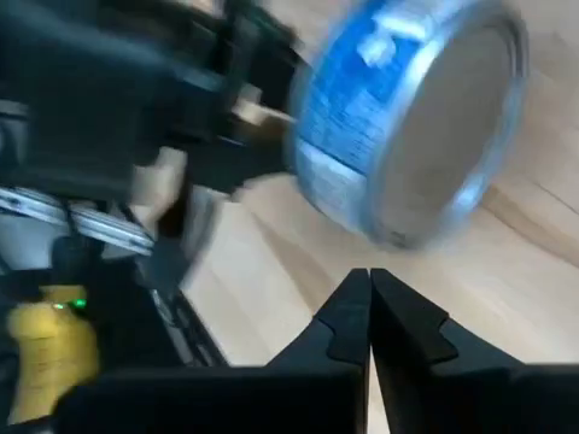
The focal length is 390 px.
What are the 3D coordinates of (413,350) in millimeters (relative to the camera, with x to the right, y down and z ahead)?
(21, 22, 63)

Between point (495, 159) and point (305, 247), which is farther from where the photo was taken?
point (305, 247)

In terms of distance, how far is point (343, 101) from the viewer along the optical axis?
10.4 cm

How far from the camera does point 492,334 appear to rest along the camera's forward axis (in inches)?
6.17

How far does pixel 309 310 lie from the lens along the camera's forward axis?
24.1 cm

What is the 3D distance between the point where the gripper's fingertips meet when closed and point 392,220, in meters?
0.024

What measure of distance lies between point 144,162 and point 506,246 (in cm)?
13.7

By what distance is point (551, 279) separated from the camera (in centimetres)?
13.8

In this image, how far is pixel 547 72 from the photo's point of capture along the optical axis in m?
0.135

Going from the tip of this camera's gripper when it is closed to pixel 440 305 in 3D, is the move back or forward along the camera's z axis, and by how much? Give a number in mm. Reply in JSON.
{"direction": "forward", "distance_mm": 67}

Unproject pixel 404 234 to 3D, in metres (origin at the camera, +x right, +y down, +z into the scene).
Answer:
(0.039, 0.006, 0.129)

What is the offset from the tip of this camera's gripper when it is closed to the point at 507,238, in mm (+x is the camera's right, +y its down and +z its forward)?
(65, -10, 43)

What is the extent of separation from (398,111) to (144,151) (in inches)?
3.01

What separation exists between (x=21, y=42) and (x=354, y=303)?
0.099 m

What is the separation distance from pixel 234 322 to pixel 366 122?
239 mm

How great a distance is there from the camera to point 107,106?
0.113 metres

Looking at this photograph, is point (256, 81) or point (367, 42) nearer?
point (367, 42)

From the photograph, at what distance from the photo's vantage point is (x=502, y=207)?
0.494 ft

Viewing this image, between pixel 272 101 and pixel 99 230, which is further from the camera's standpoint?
pixel 99 230

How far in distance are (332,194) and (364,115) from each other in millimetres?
25

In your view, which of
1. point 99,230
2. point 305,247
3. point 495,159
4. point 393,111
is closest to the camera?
point 393,111

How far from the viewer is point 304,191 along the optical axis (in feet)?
0.403

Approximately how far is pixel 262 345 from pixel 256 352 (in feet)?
0.033

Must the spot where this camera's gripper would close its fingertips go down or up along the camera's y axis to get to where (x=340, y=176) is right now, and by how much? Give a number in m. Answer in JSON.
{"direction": "up", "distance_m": 0.030}

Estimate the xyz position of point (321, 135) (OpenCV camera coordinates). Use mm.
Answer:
(9, -23, 109)

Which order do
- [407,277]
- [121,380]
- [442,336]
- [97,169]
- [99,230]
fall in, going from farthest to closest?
[99,230] → [407,277] → [97,169] → [442,336] → [121,380]

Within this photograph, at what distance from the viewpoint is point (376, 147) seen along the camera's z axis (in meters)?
0.098
